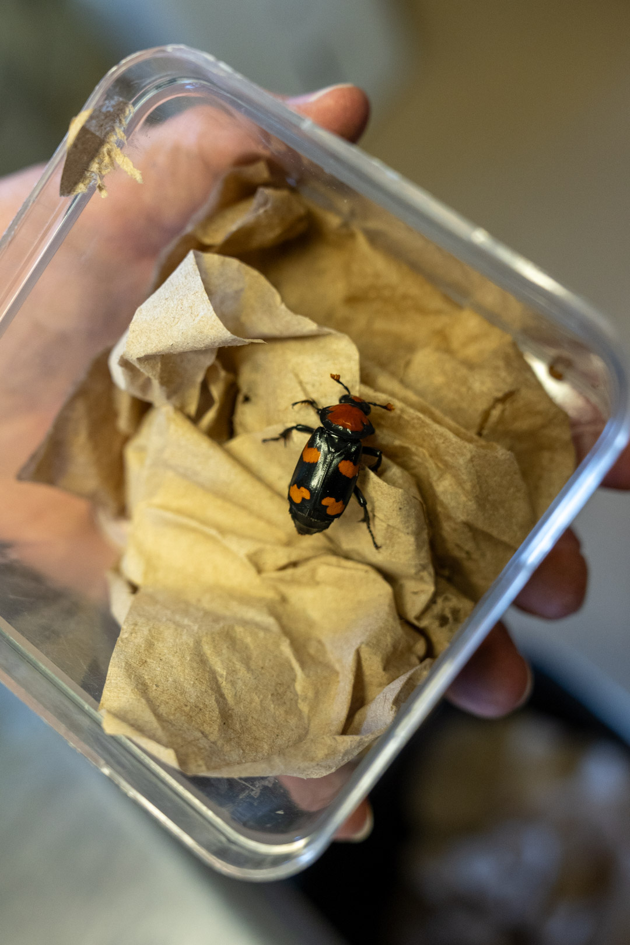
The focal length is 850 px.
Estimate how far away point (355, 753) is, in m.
0.169
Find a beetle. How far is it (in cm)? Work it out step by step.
Position in the image: (331, 463)
Endpoints: (312, 533), (347, 388)
Span in pixels = sqrt((347 - 312)**2 + (533 - 388)**2) = 149 px
Actual span ~ 3.0 cm
Depth = focal length * actual span / span in pixels = 850 * 3.0 / 149 = 17.1 cm
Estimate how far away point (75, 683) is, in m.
0.180
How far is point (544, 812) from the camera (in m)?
0.272
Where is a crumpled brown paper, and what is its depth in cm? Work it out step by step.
Position in the image: (218, 489)
Endpoints: (247, 772), (341, 224)
Span in pixels = sqrt((341 - 247)**2 + (772 - 224)**2) = 556 px
Actual span ~ 11.8 cm
Depth = focal length * actual span / span in pixels = 850 * 11.8 / 556 = 18.0 cm
